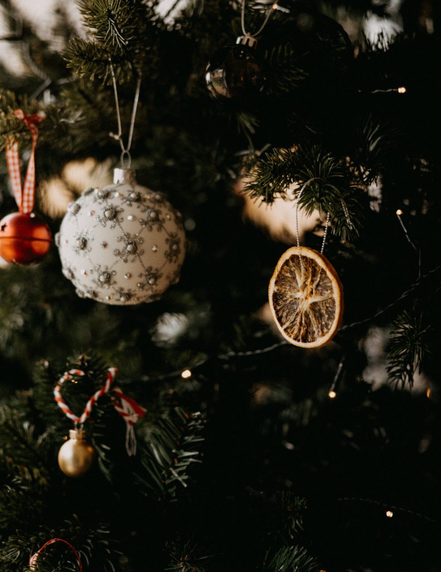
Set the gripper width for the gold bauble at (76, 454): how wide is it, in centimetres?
Approx. 2.4 cm
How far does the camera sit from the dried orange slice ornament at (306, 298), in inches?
Approx. 14.2 in
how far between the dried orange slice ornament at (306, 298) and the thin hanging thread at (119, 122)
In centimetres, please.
Approx. 17.0 cm
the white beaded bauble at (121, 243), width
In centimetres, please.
Approx. 8.3 cm
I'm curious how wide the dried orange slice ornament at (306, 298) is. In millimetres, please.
Approx. 61 mm
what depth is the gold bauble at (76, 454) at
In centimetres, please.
Approx. 39.3 cm
